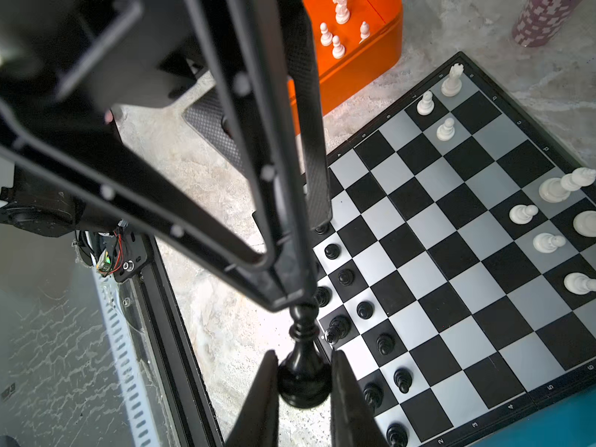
Measured from the camera, the spot at pixel (390, 317) is 9.5 inches away.
As the crow flies, the spot at pixel (421, 338) to the spot at pixel (453, 94) is 8.9 inches.
The camera sees the spot at pixel (193, 359) at a depth of 13.0 inches.
The estimated depth of the spot at pixel (421, 338) from the camera is 9.1 inches.
Of the spot at pixel (216, 296) and the spot at pixel (468, 134), the camera is farther from the spot at pixel (216, 296).
